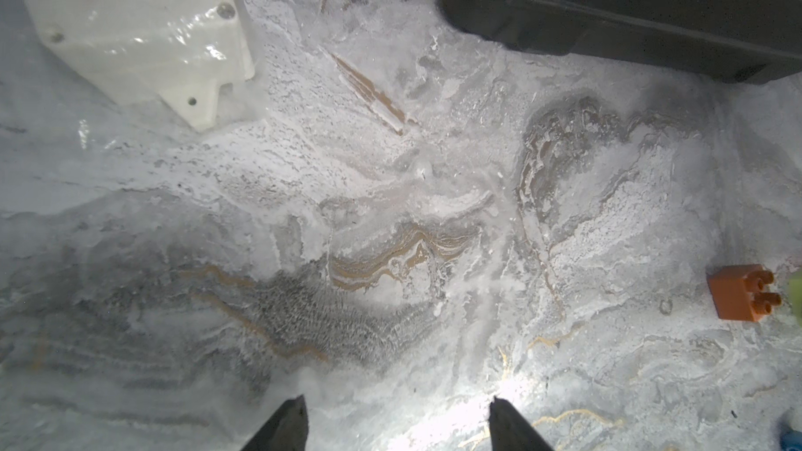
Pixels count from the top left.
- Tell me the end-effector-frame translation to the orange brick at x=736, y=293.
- right: 246 millimetres, down: 35 millimetres, forward: 116 millimetres
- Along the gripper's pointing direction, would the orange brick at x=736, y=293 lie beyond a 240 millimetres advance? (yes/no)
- no
